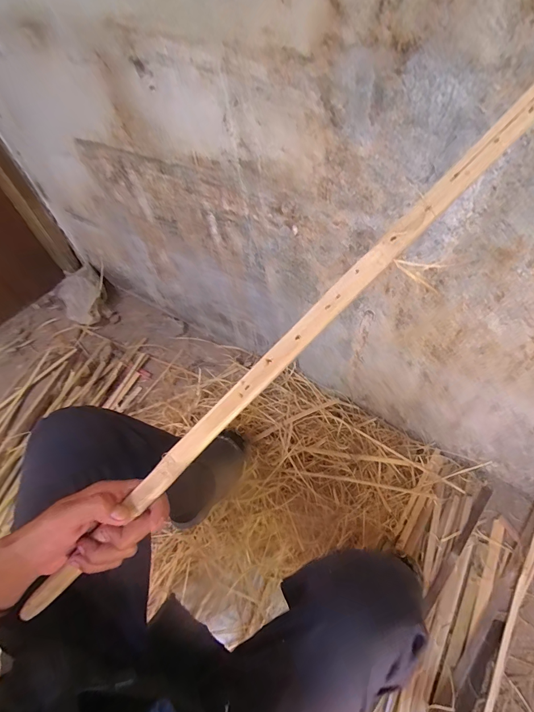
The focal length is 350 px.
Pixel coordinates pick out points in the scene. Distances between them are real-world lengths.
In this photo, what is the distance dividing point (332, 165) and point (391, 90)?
134mm

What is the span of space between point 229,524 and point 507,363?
28.52 inches

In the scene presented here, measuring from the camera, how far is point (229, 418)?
0.324 m

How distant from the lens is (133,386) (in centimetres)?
119.5

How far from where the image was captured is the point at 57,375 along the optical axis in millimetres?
1256

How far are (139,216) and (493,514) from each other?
4.091 feet

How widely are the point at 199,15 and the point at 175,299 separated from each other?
76.7 cm

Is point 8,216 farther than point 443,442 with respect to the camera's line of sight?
Yes

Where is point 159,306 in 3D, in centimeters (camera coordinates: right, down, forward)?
(-39.8, -16.7, 140.0)

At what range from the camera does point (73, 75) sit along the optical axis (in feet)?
2.852

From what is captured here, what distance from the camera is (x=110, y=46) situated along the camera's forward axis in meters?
0.760

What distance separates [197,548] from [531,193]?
946 mm

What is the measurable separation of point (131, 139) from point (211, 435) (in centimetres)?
78.0

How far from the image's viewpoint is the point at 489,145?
30.1cm

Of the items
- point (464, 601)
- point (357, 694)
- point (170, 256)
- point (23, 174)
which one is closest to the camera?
point (357, 694)

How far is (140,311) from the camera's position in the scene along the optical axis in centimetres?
143.3

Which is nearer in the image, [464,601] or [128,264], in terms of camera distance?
[464,601]

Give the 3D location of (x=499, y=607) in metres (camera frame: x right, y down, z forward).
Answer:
(0.524, 0.569, 0.677)

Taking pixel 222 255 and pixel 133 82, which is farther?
pixel 222 255

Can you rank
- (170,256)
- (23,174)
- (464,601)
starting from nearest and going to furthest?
(464,601)
(170,256)
(23,174)

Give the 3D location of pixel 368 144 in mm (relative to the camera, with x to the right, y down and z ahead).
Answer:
(156, -309, 558)

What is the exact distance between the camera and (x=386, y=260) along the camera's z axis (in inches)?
12.16

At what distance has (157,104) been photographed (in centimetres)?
79.2
